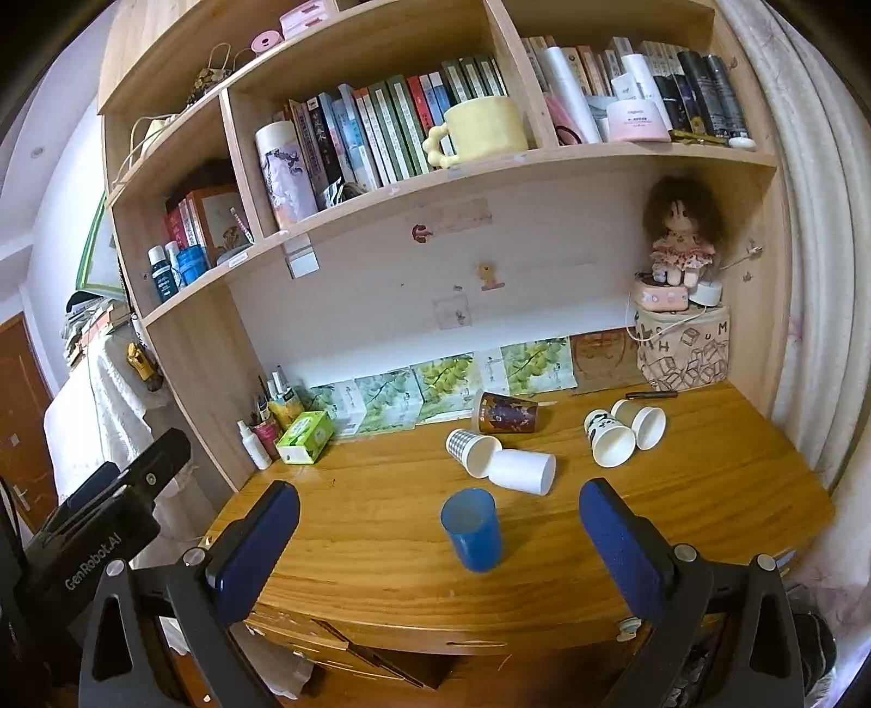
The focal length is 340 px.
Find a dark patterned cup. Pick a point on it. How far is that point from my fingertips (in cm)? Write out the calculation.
Where the fingertips would meet: pixel (443, 476), depth ≈ 12.9 cm
Dark patterned cup: pixel (505, 413), depth ≈ 57.0 cm
Ahead = object depth - fingertip depth = 57.0 - 12.9 = 44.1 cm
Right of the fingertips ≈ 11.1 cm
Down from the fingertips ≈ 1.5 cm
Straight-line distance = √(ahead² + right² + down²) = √(44.1² + 11.1² + 1.5²) = 45.5 cm
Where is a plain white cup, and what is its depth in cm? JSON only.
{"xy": [521, 471], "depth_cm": 44.9}
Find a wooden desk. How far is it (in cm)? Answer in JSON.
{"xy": [381, 555], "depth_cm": 43.1}
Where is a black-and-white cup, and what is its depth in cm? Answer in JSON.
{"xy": [608, 436], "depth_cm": 44.3}
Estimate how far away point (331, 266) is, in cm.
66.9
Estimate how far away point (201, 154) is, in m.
0.41
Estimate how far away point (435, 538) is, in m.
0.44
